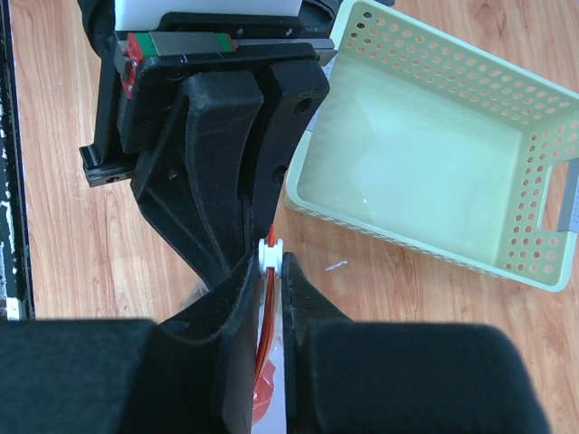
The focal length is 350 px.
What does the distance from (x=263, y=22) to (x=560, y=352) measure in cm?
52.5

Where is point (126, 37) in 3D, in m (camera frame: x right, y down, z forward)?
(-0.043, -0.048, 0.094)

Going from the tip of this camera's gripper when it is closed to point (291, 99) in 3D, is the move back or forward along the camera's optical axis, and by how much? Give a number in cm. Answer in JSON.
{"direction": "back", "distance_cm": 3.9}

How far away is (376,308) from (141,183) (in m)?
0.308

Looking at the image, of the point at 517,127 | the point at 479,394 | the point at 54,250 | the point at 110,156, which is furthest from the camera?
the point at 517,127

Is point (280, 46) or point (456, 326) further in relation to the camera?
point (280, 46)

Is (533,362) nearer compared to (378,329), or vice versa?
(378,329)

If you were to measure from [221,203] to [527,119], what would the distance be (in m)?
0.439

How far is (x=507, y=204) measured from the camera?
0.431 m

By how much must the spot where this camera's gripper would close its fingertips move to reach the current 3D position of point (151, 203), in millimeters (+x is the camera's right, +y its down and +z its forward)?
(-59, -25, 20)

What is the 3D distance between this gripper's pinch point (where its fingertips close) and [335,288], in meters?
0.246

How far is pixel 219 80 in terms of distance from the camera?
3.85 inches

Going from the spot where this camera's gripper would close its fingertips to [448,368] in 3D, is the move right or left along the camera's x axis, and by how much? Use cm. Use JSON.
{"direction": "right", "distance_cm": 2.1}

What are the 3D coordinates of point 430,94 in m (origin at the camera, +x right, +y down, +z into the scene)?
(0.173, -0.145, 0.423)

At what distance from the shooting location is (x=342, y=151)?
0.394m

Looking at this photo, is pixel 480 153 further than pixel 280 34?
Yes

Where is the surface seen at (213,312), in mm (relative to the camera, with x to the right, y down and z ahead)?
(-17, 23, 84)

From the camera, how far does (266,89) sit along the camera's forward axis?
112 mm

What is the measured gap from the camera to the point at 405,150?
0.411m

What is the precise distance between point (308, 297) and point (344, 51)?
1.221ft

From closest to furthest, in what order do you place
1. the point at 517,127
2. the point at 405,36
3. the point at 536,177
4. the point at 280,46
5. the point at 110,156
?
the point at 280,46
the point at 110,156
the point at 405,36
the point at 536,177
the point at 517,127

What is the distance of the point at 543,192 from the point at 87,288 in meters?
0.488

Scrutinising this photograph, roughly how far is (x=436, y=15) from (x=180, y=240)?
0.448 meters

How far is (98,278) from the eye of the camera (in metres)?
0.334

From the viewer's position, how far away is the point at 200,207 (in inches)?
5.10

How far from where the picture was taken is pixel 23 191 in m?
0.329

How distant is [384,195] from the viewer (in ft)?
1.309
